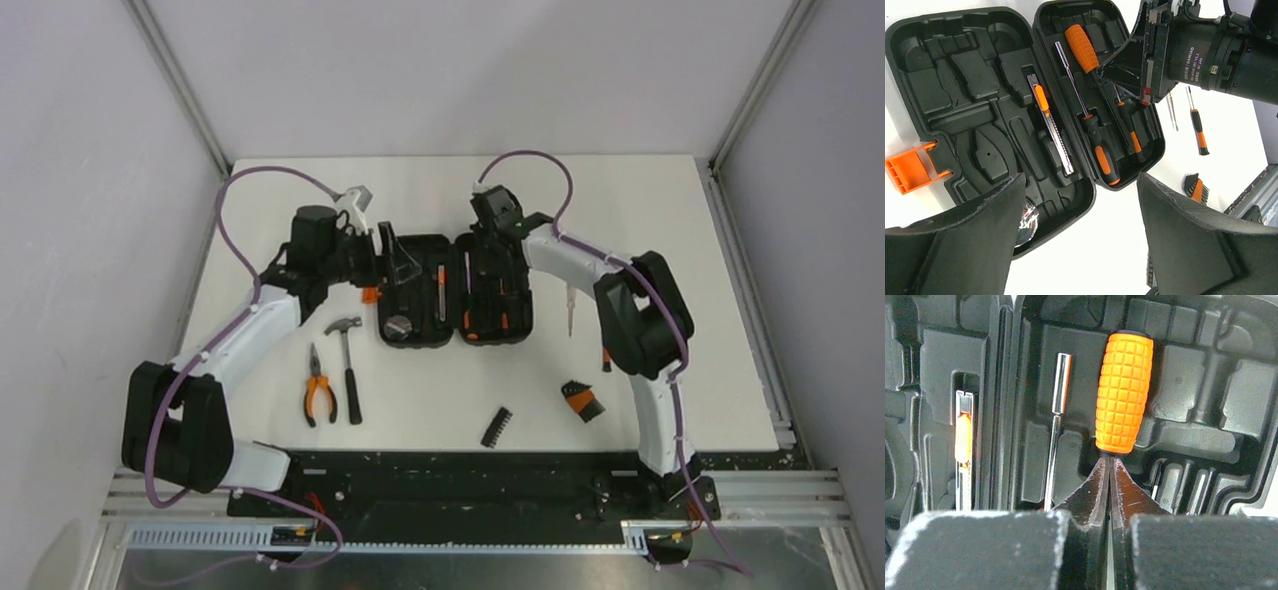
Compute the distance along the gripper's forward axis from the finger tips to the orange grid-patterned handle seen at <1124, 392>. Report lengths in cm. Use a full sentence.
Depth-wise, along the approach, the orange grid-patterned handle seen at <1124, 392> lies in front of the fingers by 2.9 centimeters.
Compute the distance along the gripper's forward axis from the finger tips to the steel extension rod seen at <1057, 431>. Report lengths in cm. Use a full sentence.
Depth-wise, along the approach, the steel extension rod seen at <1057, 431> lies in front of the fingers by 2.9 centimeters.
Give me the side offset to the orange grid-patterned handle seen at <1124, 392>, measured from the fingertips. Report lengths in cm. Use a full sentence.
Taken left-right from the claw, the orange grid-patterned handle seen at <1124, 392> is located 0.4 centimeters to the right.
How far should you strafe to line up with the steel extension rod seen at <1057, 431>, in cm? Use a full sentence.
Relative to the jaws, the side-to-side position of the steel extension rod seen at <1057, 431> is 3.8 centimeters to the left.
